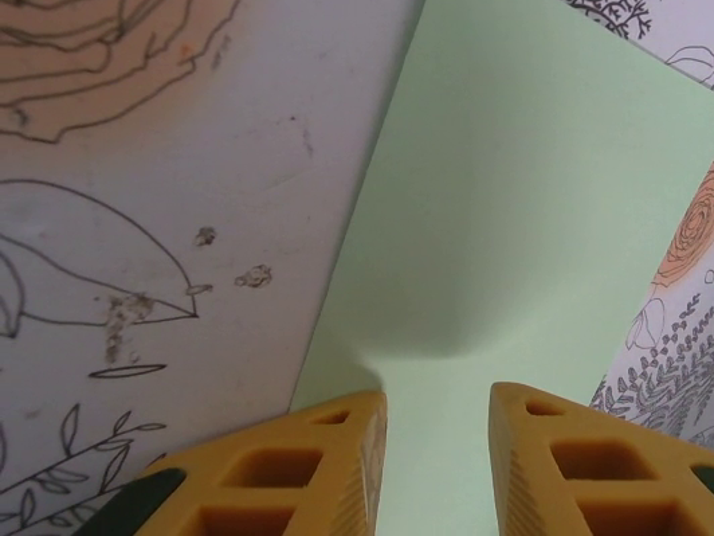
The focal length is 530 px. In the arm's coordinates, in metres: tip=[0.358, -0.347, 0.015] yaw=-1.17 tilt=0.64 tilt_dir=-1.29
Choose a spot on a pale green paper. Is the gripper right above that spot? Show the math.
Pale green paper: pixel (544, 153)
Going straight down, the gripper lands at: (416, 391)
Error right in the image ≈ 0.028 m
Error up in the image ≈ 0.040 m
Image right, in the arm's axes = (cos(yaw), sin(yaw)) = (cos(-1.17), sin(-1.17)) = (0.390, -0.921)
Image up, in the arm's axes = (-sin(yaw), cos(yaw)) = (0.921, 0.390)
Move = error right × image right + error up × image up = 0.028 × (0.390, -0.921) + 0.040 × (0.921, 0.390) = (0.048, -0.010) m
Goal = tip + move = (0.358, -0.347) + (0.048, -0.010) = (0.406, -0.357) m
Length of the move = √(0.048² + (-0.010)²) = 0.049 m
Lined up (within 0.02 m)? 0.049 ≥ 0.02, so no
